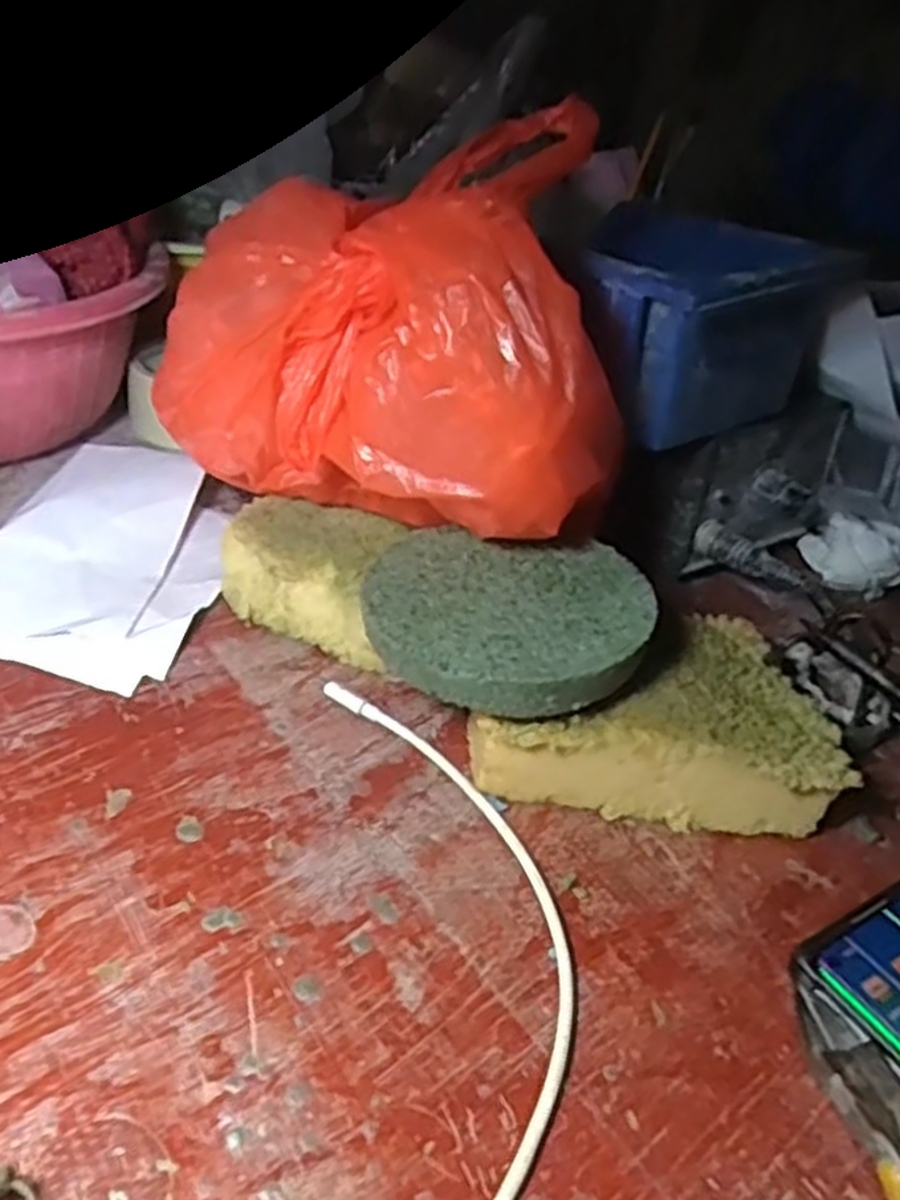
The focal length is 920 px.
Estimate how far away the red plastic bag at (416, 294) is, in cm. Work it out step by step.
Edge pixels: (152, 388), (612, 391)
Actual span: about 19.1 cm
Span in the image = sqrt((612 - 152)^2 + (391 - 388)^2) = 460 px
Depth = focal length * actual span / span in the image = 920 * 19.1 / 460 = 38.2 cm
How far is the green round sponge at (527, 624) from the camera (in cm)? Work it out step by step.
Edge pixels: (360, 610), (652, 639)
Actual span: about 11.0 cm
Span in the image = sqrt((652 - 360)^2 + (639 - 610)^2) = 293 px
Depth = focal length * actual span / span in the image = 920 * 11.0 / 293 = 34.5 cm
